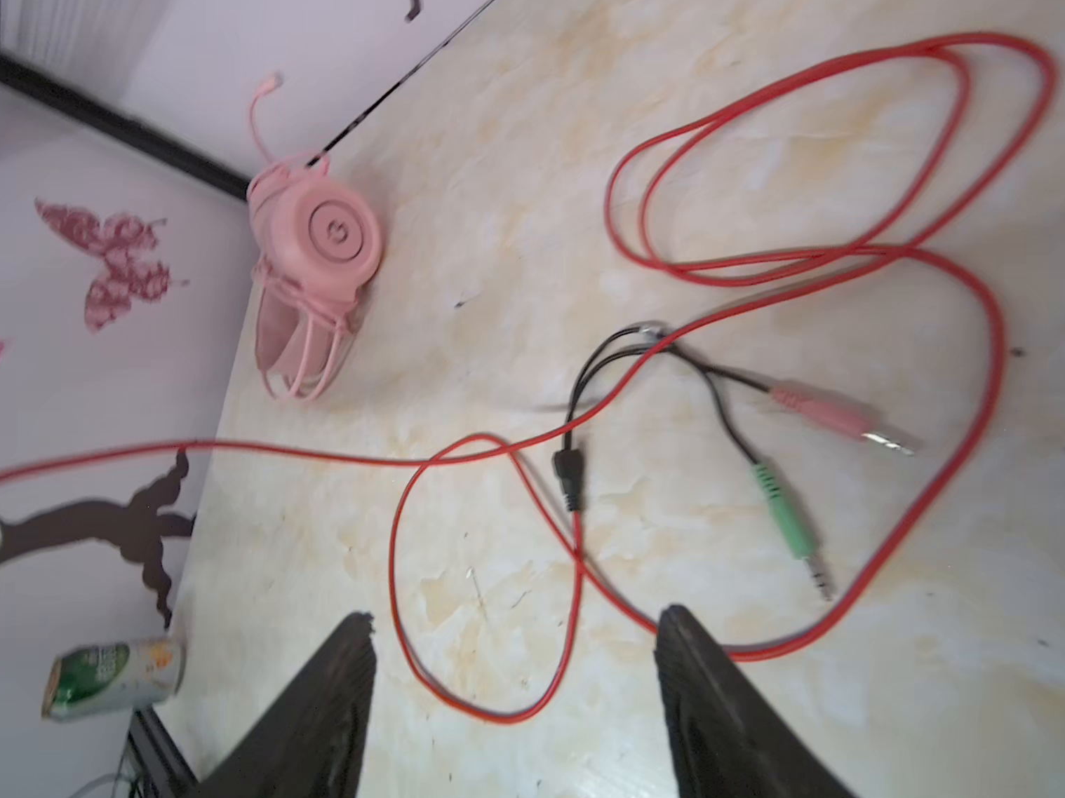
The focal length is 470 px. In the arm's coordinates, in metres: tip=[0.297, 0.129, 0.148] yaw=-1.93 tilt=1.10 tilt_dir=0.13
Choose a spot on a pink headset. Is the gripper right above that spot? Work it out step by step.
Pink headset: pixel (315, 223)
Spot straight below the gripper: (740, 614)
Gap right in the image ≈ -0.279 m
Gap up in the image ≈ 0.294 m
Image right, in the arm's axes = (cos(yaw), sin(yaw)) = (cos(-1.93), sin(-1.93)) = (-0.352, -0.936)
Image up, in the arm's axes = (-sin(yaw), cos(yaw)) = (0.936, -0.352)
Move = gap right · image right + gap up · image up = -0.279 · (-0.352, -0.936) + 0.294 · (0.936, -0.352) = (0.373, 0.158) m
New position = tip + move = (0.297, 0.129) + (0.373, 0.158) = (0.670, 0.287) m
Distance to move = √(0.373² + 0.158²) = 0.405 m
Lined up (within 0.02 m)? 0.405 ≥ 0.02, so no
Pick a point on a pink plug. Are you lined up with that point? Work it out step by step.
Pink plug: pixel (834, 416)
Spot straight below the gripper: (740, 614)
Gap right in the image ≈ 0.050 m
Gap up in the image ≈ 0.064 m
Image right, in the arm's axes = (cos(yaw), sin(yaw)) = (cos(-1.93), sin(-1.93)) = (-0.352, -0.936)
Image up, in the arm's axes = (-sin(yaw), cos(yaw)) = (0.936, -0.352)
Move = gap right · image right + gap up · image up = 0.050 · (-0.352, -0.936) + 0.064 · (0.936, -0.352) = (0.042, -0.069) m
New position = tip + move = (0.297, 0.129) + (0.042, -0.069) = (0.339, 0.060) m
Distance to move = √(0.042² + (-0.069)²) = 0.081 m
Lined up (within 0.02 m)? 0.081 ≥ 0.02, so no
